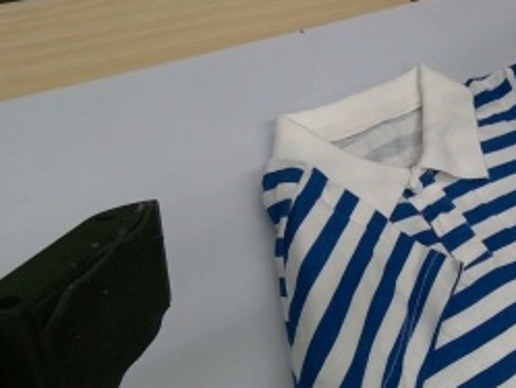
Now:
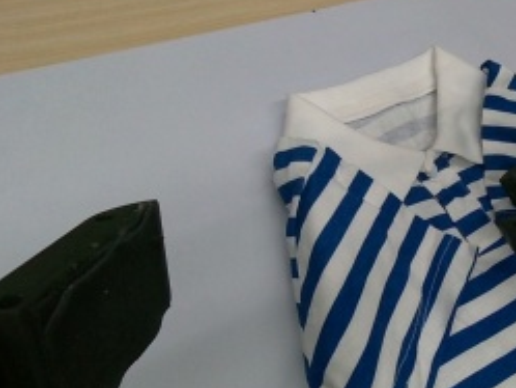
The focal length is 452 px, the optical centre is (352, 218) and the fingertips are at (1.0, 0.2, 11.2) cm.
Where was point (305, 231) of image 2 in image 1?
[293, 251]
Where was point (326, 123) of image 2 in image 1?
[313, 143]
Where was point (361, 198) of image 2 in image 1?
[347, 217]
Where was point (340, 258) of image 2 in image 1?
[327, 276]
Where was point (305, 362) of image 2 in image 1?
[293, 378]
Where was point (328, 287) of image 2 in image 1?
[315, 305]
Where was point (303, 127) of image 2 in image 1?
[290, 148]
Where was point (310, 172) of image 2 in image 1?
[297, 193]
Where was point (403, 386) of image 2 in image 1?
out of view
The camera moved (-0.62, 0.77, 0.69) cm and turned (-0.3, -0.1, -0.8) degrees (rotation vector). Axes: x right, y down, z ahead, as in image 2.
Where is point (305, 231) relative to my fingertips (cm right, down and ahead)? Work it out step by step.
In image 1: (293, 251)
Lens distortion: small
Without the rotation = (293, 251) rotated by (0.3, 0.1, 0.8) degrees = (293, 248)
Disparity in y = 248 - 231 = 17 px
Pixels from centre = 248 - 218 = 30 px
Depth = (focal length × move down - pixels from centre × move ahead) / disparity = (452 × 0.77 - 30 × 0.69) / 17 = (348.04 - 20.7) / 17 = 327.34 / 17 = 19.3 cm
Right of the camera = (x - centre x) × depth / focal length = (305 - 352) × 19.3 / 452 = -2.0 cm
Down from the camera = (y - centre y) × depth / focal length = (231 - 218) × 19.3 / 452 = 0.6 cm
Offset = (right, down, depth) - fingertips = (-2.0, 0.6, 19.3) - (1.0, 0.2, 11.2) = (-3.0, 0.4, 8.1) cm
Would closing now pinch that exact spot? no
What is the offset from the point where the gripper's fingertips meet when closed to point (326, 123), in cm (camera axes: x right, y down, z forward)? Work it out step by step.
In image 1: (313, 143)
Lens distortion: small
Without the rotation = (313, 143) rotated by (0.3, 0.1, 0.8) degrees = (315, 140)
Disparity in y = 140 - 123 = 17 px
Pixels from centre = 140 - 218 = -78 px
Depth = (focal length × move down - pixels from centre × move ahead) / disparity = (452 × 0.77 - (-78) × 0.69) / 17 = (348.04 - (-53.82)) / 17 = 401.86 / 17 = 23.6 cm
Right of the camera = (x - centre x) × depth / focal length = (326 - 352) × 23.6 / 452 = -1.4 cm
Down from the camera = (y - centre y) × depth / focal length = (123 - 218) × 23.6 / 452 = -5.0 cm
Offset = (right, down, depth) - fingertips = (-1.4, -5.0, 23.6) - (1.0, 0.2, 11.2) = (-2.4, -5.2, 12.4) cm
Would closing now pinch that exact spot? no
